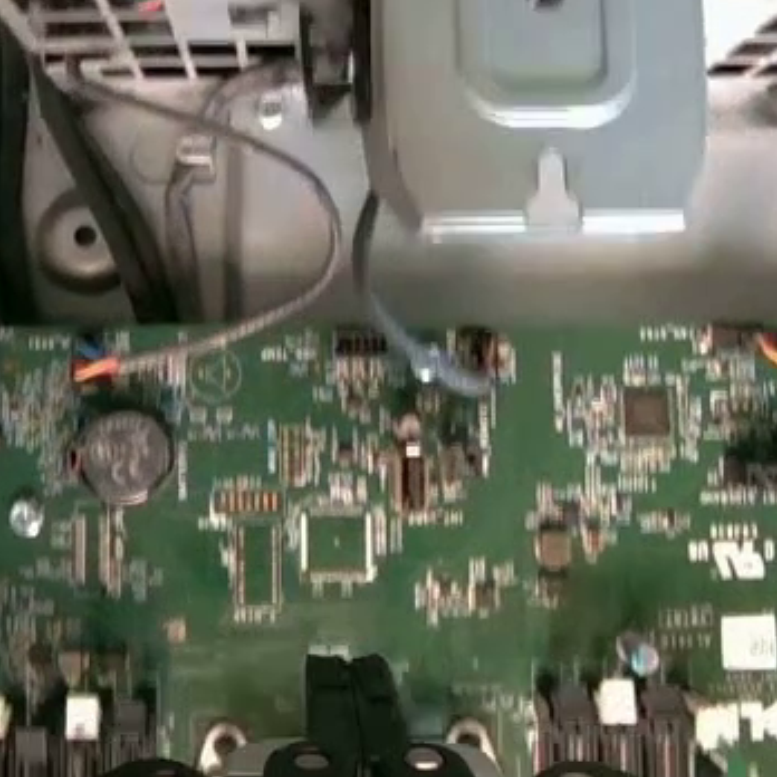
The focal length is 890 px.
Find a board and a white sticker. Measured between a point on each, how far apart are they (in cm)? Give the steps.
Board: at (659, 494), depth ≈ 20.8 cm
White sticker: at (749, 637), depth ≈ 20.5 cm
Offset in the image plane ≈ 3.9 cm
Depth offset = 20.8 − 20.5 = 0.3 cm
Total distance = √(offset in the image plane² + depth offset²) = √(3.9² + 0.3²) = 3.9 cm
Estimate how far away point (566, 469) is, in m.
0.208
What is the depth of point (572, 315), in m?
0.226
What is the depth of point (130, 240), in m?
0.222
